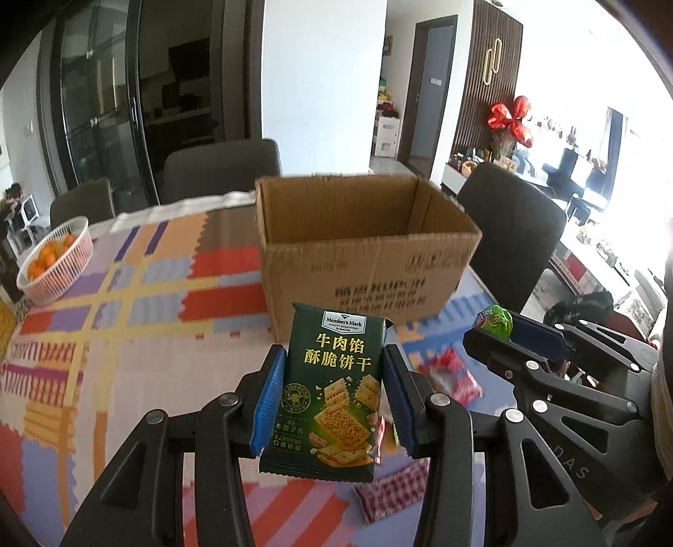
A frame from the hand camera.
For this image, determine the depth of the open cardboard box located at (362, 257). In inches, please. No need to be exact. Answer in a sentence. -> The scene depth at the open cardboard box located at (362, 257) is 9 inches.
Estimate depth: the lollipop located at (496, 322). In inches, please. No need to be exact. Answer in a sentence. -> The camera is separated from the lollipop located at (496, 322) by 5 inches.
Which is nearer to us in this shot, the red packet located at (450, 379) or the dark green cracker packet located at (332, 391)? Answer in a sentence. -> Out of the red packet located at (450, 379) and the dark green cracker packet located at (332, 391), closest to the camera is the dark green cracker packet.
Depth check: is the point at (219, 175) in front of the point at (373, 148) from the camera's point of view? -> Yes.
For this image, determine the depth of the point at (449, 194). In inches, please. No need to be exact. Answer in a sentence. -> The scene depth at the point at (449, 194) is 88 inches.
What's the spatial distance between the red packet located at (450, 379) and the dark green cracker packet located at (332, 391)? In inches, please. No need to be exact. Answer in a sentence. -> The red packet located at (450, 379) and the dark green cracker packet located at (332, 391) are 9 inches apart.
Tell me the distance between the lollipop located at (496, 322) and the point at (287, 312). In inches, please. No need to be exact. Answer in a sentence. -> The real-world distance between the lollipop located at (496, 322) and the point at (287, 312) is approximately 8 inches.
